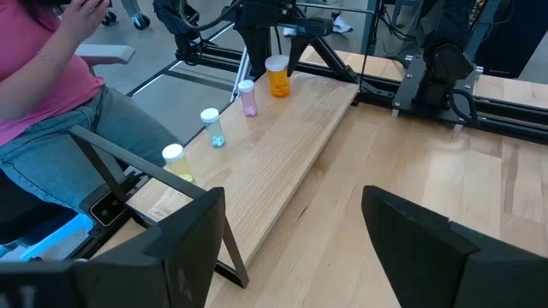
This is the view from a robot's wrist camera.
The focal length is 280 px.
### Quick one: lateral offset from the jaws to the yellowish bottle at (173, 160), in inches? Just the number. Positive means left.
5.6

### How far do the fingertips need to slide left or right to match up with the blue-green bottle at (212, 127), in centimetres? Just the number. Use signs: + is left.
10.7

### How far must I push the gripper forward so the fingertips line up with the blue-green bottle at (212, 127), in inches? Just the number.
12.1

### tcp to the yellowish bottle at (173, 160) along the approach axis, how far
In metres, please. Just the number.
0.234

